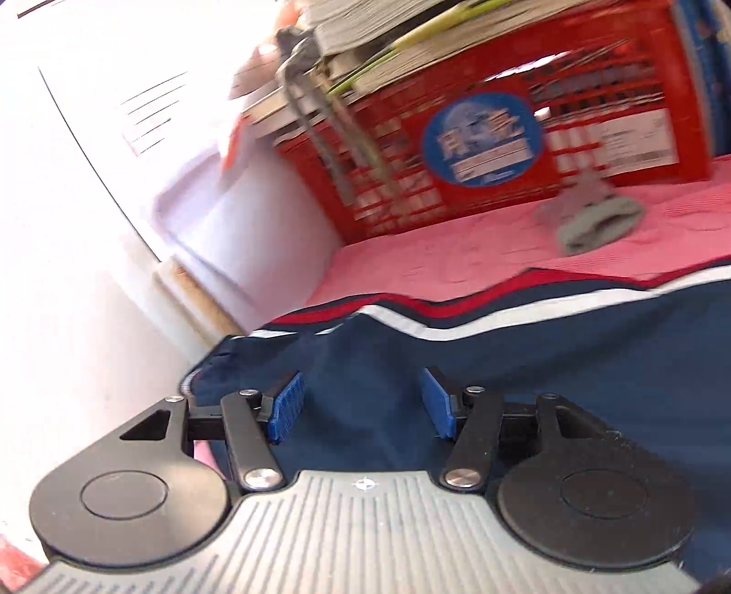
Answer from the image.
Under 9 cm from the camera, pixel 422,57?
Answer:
no
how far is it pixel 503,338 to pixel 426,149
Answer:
187 mm
